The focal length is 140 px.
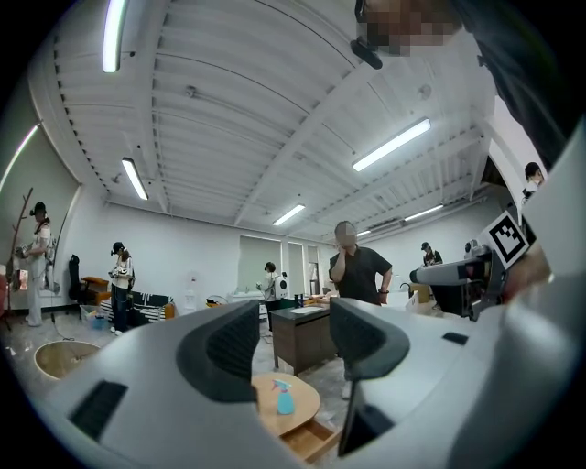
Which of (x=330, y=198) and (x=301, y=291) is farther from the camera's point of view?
(x=301, y=291)

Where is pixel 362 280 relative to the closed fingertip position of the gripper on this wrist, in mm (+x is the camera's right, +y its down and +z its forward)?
(559, 337, 937)

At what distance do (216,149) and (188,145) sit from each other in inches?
16.89

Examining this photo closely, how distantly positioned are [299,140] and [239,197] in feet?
6.20

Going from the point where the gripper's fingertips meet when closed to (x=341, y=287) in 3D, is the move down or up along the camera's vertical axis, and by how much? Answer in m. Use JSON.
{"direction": "down", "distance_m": 0.424}

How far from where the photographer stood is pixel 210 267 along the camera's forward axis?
10.469ft

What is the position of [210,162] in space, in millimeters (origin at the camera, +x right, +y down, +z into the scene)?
(-1325, -1132, 1851)

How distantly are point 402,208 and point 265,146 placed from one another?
394.4 centimetres

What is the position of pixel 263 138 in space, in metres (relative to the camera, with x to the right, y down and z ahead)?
(-0.404, -1.261, 1.594)

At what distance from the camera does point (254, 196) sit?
2.55 m

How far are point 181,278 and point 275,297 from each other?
232.7cm

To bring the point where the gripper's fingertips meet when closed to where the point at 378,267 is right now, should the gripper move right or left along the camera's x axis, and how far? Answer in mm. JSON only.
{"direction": "right", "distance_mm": 726}

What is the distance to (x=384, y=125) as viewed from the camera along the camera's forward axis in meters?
1.32

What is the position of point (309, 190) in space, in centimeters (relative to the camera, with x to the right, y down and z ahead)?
(32.9, -89.6, 272.9)

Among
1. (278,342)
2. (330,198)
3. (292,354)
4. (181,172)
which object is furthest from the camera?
(330,198)

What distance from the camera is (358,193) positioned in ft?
9.12

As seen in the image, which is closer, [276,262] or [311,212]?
[311,212]

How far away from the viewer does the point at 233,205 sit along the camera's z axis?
3116mm

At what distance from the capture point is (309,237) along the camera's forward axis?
5281 mm

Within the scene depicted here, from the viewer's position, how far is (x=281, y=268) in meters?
4.57

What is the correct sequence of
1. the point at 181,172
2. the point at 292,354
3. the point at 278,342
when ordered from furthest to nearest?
the point at 181,172
the point at 278,342
the point at 292,354

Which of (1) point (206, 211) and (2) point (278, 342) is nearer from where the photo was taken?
(2) point (278, 342)

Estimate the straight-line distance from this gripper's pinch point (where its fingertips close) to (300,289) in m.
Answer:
5.05

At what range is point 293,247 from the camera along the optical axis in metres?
5.16

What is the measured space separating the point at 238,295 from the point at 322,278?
315.4 centimetres

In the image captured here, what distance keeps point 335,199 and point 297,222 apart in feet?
4.99

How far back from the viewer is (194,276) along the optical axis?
9.364ft
